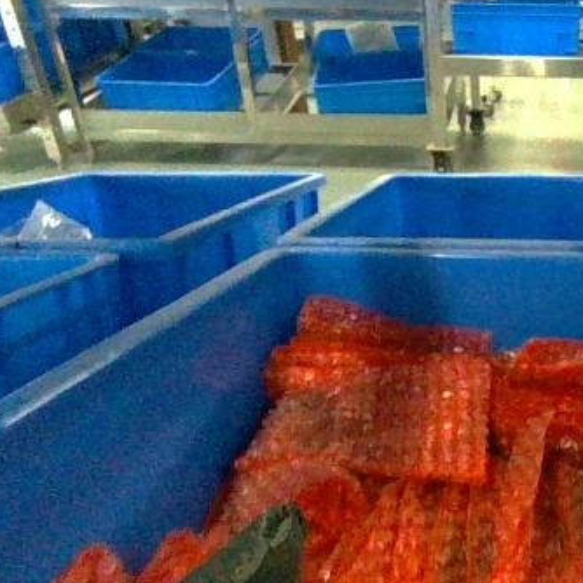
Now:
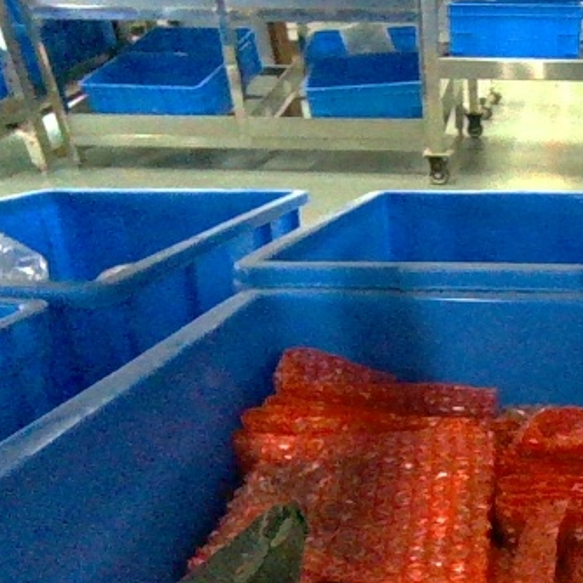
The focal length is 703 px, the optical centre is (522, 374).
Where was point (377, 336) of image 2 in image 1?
[392, 289]
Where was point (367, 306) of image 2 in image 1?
[383, 262]
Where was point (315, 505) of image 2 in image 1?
[339, 420]
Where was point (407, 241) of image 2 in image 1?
[419, 220]
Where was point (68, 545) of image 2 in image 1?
[153, 429]
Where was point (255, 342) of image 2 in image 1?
[287, 293]
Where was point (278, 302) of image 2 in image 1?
[306, 259]
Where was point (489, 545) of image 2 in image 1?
[487, 447]
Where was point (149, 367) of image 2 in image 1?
[207, 299]
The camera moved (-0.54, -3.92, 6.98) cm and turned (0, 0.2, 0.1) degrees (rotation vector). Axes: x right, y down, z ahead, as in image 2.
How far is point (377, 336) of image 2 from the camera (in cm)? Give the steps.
In image 1: (392, 289)
Lens distortion: small
With the camera's turn undone = (392, 289) rotated by (0, -0.2, -0.1) degrees = (389, 289)
Parallax in y = 289 - 336 = -47 px
Pixels from centre = 289 - 374 = -85 px
Depth = (focal length * move down - pixels from centre * move ahead) / parallax = (703 * (-3.92) - (-85) * 6.98) / (-47) = (-2755.76 - (-593.3)) / (-47) = -2162.46 / (-47) = 46.0 cm
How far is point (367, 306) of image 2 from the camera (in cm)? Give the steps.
In image 1: (383, 262)
Lens distortion: small
With the camera's turn undone = (383, 262) rotated by (0, -0.2, -0.1) degrees = (380, 262)
Parallax in y = 262 - 306 = -44 px
Pixels from centre = 262 - 374 = -112 px
Depth = (focal length * move down - pixels from centre * move ahead) / parallax = (703 * (-3.92) - (-112) * 6.98) / (-44) = (-2755.76 - (-781.76)) / (-44) = -1974 / (-44) = 44.9 cm
